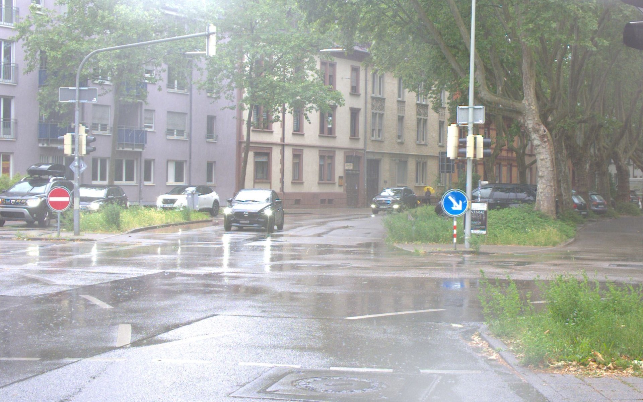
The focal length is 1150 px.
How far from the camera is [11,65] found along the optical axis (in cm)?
5663

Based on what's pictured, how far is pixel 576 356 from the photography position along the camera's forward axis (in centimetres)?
952

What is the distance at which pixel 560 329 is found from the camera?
35.1 feet

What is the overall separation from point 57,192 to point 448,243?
422 inches

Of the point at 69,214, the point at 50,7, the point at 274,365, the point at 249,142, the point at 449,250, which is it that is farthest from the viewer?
the point at 249,142

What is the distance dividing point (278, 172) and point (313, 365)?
220ft

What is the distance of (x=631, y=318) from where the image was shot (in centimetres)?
1157

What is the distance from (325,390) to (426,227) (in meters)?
24.3

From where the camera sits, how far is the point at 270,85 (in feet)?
209

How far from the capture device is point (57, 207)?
2992cm

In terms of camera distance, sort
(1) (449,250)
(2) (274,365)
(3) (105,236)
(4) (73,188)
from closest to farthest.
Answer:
(2) (274,365), (1) (449,250), (4) (73,188), (3) (105,236)

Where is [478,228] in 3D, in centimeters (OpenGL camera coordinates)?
(413, -82, -2972)

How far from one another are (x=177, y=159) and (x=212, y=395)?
59803 millimetres

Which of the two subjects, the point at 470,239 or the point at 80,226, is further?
the point at 80,226

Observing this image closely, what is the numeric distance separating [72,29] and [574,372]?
45888 millimetres

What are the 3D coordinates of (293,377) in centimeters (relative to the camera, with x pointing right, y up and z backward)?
(-20, -135, -866)

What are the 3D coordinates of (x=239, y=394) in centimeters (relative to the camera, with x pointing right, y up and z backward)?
(-56, -138, -807)

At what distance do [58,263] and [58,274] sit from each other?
0.99 feet

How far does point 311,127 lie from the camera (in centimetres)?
7944

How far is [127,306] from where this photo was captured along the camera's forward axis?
3008 centimetres

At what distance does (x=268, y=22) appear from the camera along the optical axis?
63.3 meters

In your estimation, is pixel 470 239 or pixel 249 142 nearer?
pixel 470 239

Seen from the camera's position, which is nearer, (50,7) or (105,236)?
(105,236)
